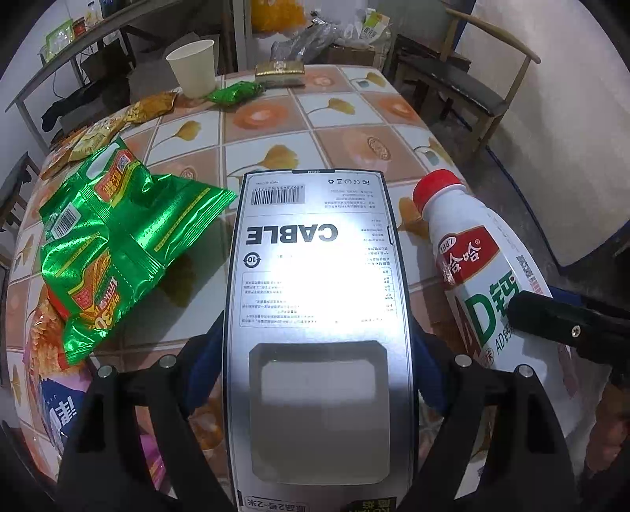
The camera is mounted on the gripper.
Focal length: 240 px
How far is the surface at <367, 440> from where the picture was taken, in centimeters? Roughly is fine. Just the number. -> 7
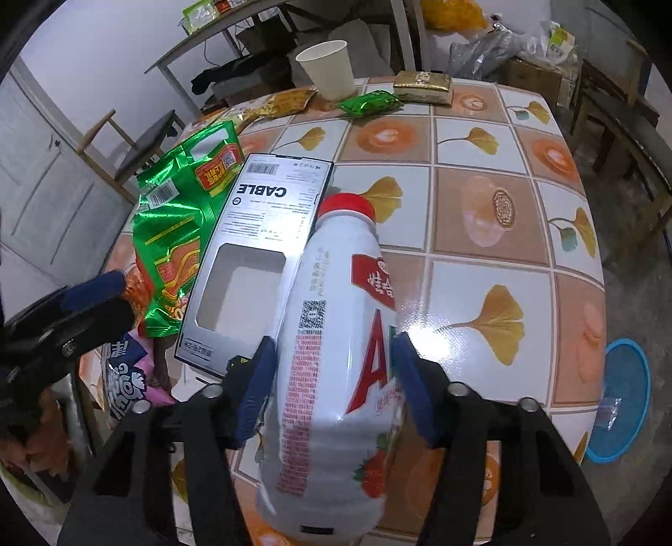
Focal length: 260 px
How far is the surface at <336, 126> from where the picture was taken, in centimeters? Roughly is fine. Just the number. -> 28
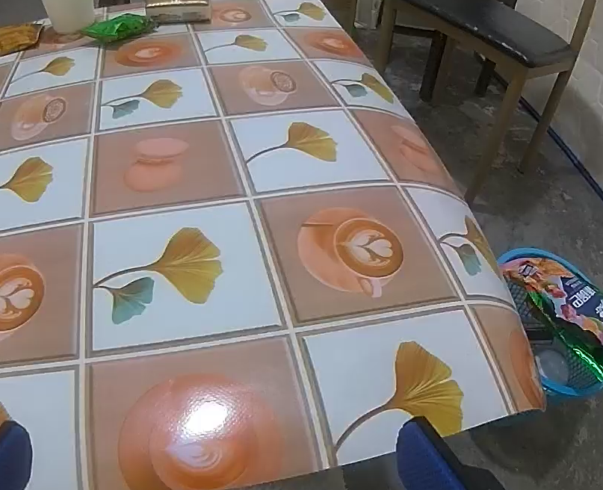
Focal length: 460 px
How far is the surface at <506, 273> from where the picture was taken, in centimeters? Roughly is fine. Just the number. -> 63
